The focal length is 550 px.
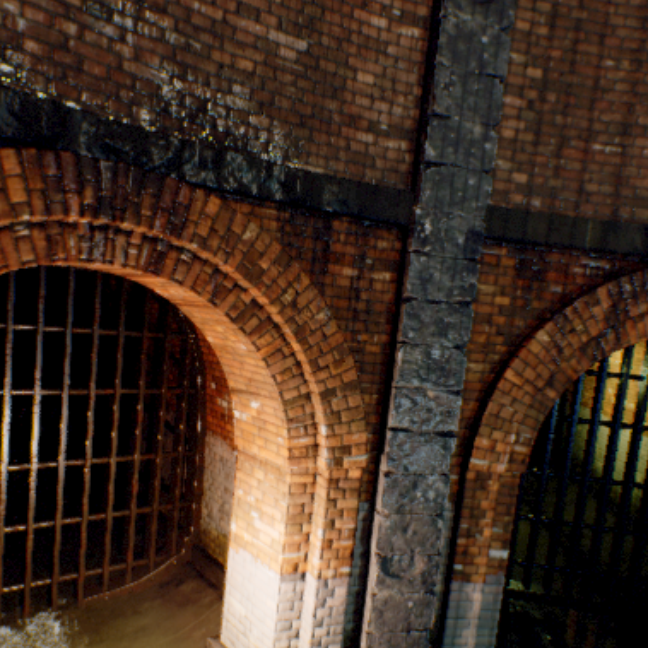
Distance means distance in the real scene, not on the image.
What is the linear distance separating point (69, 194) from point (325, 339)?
85.9 inches

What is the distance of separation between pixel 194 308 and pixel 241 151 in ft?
4.32

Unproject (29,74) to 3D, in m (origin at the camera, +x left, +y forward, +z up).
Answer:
(1.78, 3.37, 1.49)

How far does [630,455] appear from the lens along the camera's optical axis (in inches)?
322

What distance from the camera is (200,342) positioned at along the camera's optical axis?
23.2ft

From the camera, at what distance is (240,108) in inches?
167

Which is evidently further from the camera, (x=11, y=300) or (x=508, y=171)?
(x=11, y=300)

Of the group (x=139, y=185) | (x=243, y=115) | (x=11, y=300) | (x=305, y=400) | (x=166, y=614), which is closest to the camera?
(x=139, y=185)

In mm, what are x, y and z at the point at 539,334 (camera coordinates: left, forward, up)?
(-1976, 5166, -118)

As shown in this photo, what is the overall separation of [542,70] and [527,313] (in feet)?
7.12

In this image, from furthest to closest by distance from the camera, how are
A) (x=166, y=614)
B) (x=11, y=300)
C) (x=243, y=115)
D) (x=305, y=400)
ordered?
(x=166, y=614)
(x=11, y=300)
(x=305, y=400)
(x=243, y=115)

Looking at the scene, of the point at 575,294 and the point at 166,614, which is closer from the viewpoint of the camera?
the point at 575,294

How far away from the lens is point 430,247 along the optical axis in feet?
15.8

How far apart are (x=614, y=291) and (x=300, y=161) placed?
3.13 m

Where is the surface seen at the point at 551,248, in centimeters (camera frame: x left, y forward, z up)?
(-211, 531, 68)

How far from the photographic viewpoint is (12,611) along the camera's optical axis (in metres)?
6.06

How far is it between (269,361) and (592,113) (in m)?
3.74

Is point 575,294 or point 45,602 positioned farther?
point 45,602

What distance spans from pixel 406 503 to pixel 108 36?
4.27 m

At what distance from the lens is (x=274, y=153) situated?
4420mm

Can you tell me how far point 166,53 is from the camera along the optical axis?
3.92 m

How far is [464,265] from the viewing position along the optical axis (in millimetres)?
4934

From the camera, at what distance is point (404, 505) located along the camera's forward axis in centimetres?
488
